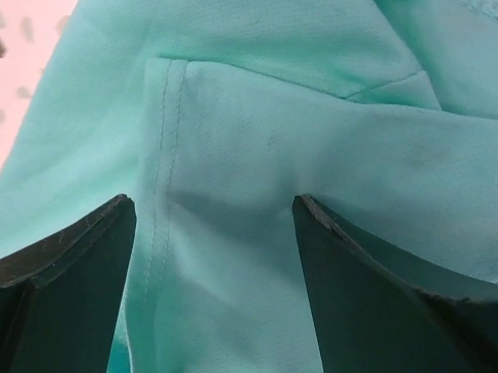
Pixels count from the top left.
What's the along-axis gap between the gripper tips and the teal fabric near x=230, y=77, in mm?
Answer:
32
